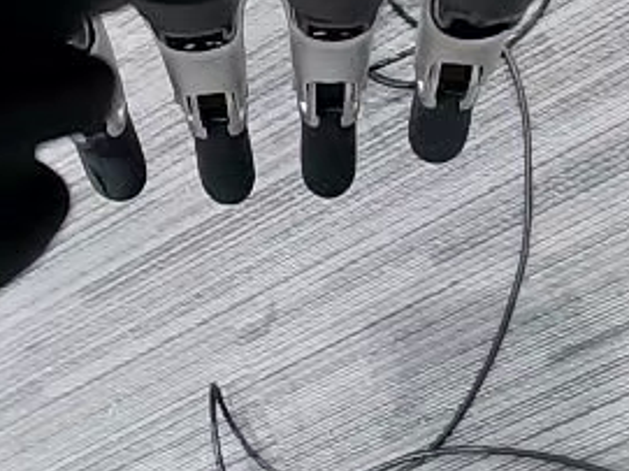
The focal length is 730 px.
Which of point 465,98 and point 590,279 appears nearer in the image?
point 465,98

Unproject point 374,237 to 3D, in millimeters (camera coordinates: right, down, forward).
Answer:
(57, 3, 691)

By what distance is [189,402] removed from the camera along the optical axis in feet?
2.45

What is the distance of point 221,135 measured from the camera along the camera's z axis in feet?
0.60

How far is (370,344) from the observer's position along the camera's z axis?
2.226ft

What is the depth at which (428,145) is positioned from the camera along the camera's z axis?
165 mm

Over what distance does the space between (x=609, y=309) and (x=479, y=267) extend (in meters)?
0.11

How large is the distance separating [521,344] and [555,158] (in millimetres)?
165

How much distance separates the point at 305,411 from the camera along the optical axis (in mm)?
694

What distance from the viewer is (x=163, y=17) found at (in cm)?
10.9

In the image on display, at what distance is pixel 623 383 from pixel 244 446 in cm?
35.1

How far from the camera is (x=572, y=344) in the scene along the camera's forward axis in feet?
2.01

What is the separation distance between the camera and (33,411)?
0.83 m

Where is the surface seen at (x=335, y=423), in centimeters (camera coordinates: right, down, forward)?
(1.9, 17.6, 68.0)

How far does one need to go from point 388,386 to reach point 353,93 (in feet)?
1.74

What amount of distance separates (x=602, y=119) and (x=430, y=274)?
198 mm

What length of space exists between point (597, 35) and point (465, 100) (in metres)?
0.57

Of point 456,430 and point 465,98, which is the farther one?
point 456,430

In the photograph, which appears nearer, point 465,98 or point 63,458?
point 465,98

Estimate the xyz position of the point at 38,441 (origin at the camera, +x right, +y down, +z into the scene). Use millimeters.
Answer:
(-309, 232, 818)

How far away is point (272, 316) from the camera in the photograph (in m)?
0.72
